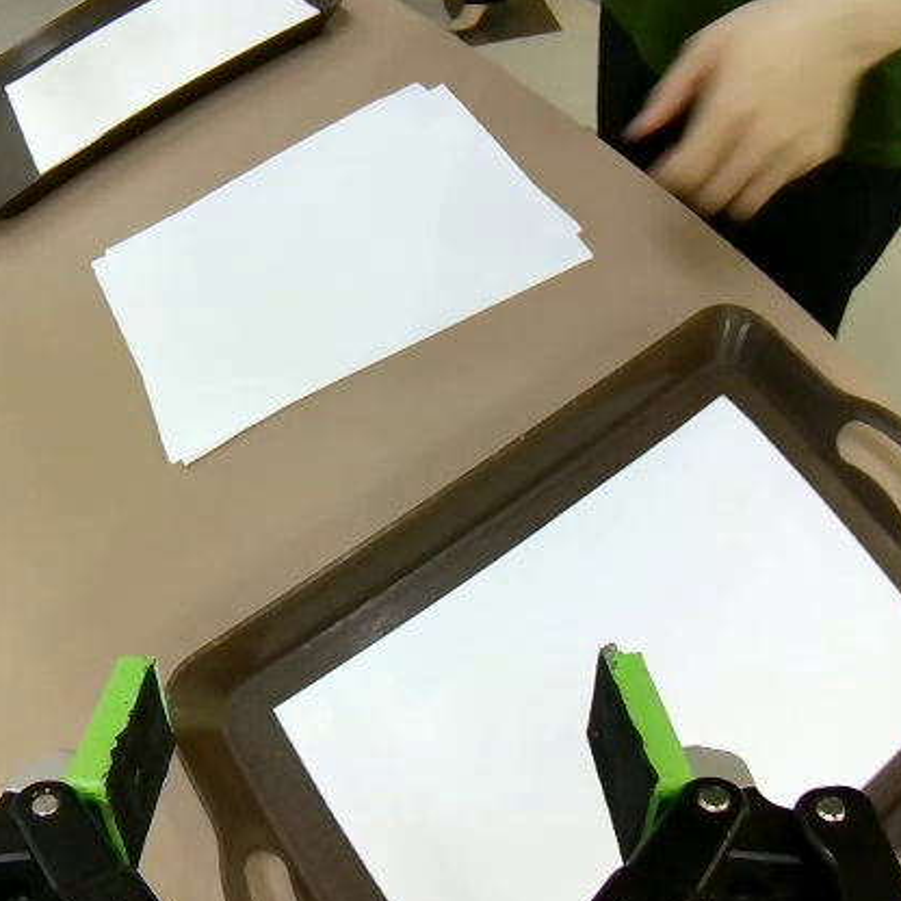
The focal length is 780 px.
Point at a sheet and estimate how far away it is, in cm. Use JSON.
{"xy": [397, 222], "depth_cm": 52.1}
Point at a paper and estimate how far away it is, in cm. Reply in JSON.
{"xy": [704, 562], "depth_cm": 36.6}
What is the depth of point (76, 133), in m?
0.66
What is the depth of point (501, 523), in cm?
40.1
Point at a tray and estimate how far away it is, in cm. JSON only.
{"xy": [263, 800], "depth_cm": 35.7}
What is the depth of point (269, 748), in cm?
36.9
